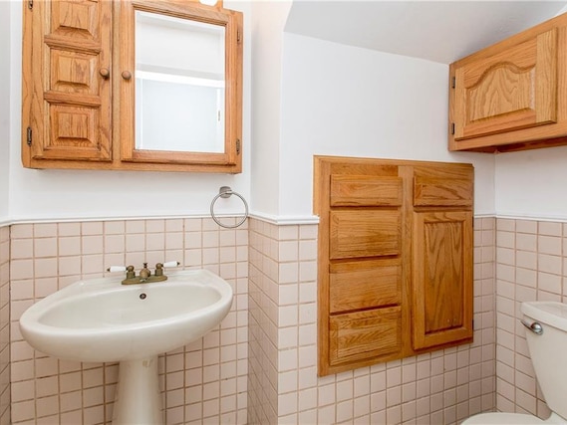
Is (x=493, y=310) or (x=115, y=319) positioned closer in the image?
(x=115, y=319)

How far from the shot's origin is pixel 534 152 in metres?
1.43

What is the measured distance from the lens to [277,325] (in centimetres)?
115

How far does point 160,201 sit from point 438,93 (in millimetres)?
1317

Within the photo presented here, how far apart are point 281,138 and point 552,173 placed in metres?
1.17

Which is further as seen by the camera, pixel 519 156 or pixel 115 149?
pixel 519 156

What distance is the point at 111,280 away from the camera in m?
1.25

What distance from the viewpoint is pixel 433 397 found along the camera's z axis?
1412 mm

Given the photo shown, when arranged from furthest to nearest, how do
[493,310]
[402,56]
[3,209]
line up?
[493,310] > [402,56] > [3,209]

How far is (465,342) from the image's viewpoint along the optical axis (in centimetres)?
146

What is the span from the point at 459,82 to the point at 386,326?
1.09 m

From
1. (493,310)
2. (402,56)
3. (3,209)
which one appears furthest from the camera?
(493,310)

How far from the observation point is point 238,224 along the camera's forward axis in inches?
57.0

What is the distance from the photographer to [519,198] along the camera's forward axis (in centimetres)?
148

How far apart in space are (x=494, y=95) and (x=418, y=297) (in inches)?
33.6

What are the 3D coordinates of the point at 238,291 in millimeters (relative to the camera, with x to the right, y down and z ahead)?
(-217, 374, 1470)

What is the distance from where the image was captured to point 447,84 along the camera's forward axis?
4.67 feet

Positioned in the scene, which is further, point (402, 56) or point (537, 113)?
point (402, 56)

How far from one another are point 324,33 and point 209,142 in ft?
2.00

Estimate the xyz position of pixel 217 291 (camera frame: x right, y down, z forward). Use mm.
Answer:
(-250, 297, 1162)

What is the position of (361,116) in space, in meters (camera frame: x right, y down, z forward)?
(0.31, -0.38, 1.25)

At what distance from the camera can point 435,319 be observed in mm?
1378

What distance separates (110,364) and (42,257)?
0.52 m
